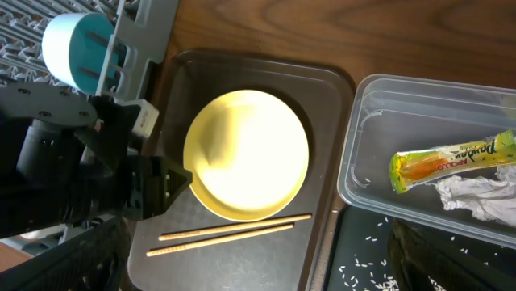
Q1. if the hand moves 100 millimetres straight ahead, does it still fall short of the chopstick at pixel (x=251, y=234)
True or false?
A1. True.

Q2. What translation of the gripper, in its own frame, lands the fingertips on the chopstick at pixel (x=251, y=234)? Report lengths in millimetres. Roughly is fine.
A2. 7 millimetres left, 204 millimetres down, 219 millimetres forward.

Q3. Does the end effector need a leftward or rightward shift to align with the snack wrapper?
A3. Right.

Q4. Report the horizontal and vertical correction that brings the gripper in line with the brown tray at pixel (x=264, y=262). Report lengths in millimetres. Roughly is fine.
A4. 11 millimetres right, 234 millimetres down.

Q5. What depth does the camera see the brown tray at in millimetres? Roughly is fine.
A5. 370 millimetres.

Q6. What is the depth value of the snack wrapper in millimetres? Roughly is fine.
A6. 306 millimetres.

